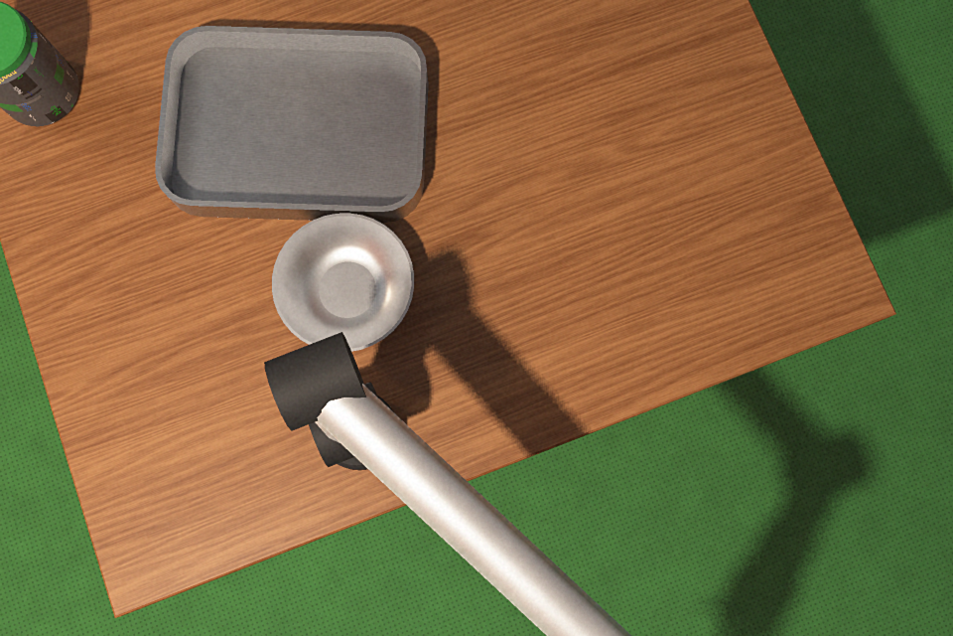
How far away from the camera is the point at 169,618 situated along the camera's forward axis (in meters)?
1.69

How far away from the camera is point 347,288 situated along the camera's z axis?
1090 mm

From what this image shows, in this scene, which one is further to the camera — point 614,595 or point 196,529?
point 614,595

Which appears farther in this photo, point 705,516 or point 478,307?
point 705,516

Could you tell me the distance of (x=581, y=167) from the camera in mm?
1121

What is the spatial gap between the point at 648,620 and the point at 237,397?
3.065 ft

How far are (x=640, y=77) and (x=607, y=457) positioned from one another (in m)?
0.80

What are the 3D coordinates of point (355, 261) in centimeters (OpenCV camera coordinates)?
(-13.3, -6.2, 109.5)

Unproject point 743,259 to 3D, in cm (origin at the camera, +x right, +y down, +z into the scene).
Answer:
(29.5, -6.4, 110.1)

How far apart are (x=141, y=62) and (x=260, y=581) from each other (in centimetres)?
93.1

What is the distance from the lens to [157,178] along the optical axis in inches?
42.28

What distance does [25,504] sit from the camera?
1.73 meters

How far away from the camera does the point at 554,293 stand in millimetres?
1094

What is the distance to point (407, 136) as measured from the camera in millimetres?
1124

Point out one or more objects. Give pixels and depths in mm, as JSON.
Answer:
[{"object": "bowl", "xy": [342, 280], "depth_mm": 1092}]

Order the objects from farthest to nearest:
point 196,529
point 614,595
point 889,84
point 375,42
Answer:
1. point 889,84
2. point 614,595
3. point 375,42
4. point 196,529

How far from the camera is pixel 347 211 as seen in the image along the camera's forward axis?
42.08 inches

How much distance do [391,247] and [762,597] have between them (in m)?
1.02
